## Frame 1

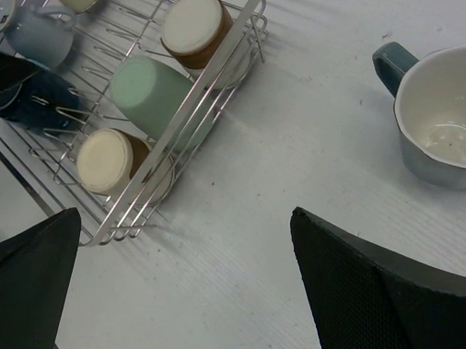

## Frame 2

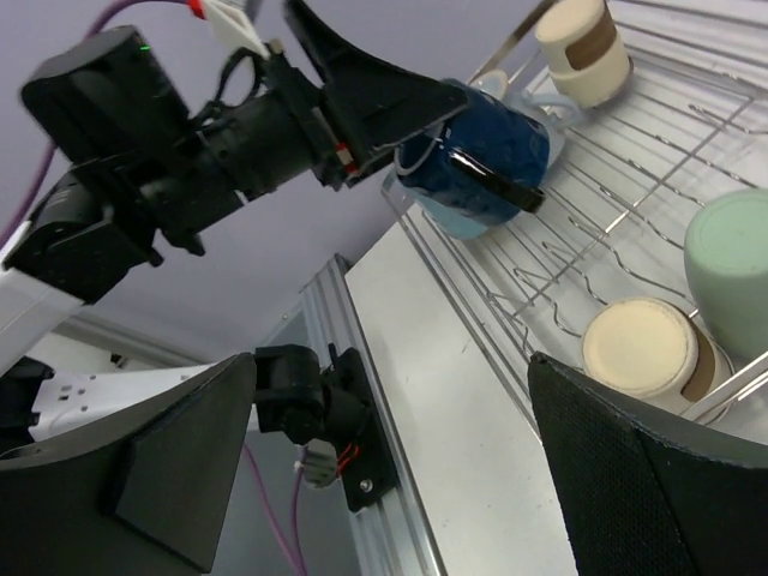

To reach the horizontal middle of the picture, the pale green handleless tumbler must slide left.
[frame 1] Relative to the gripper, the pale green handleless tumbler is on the left.
